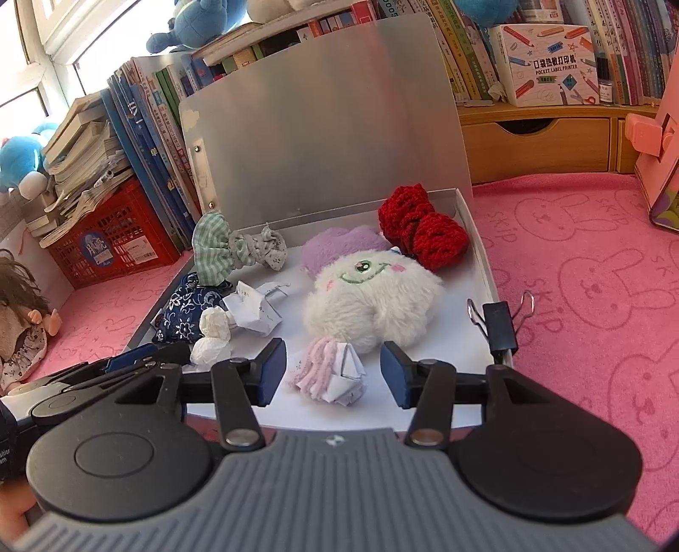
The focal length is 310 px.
Tell me whether pixel [552, 89] is closer to the camera than pixel [353, 355]. -> no
Judging by depth only, is pixel [469, 219] nearer to the viewer than pixel [505, 197]? -> yes
70 centimeters: is pixel [128, 78] farther than that from the camera? -> no
Can you tell me whether pixel [288, 68] or pixel [234, 164] is closer to the camera? -> pixel [288, 68]
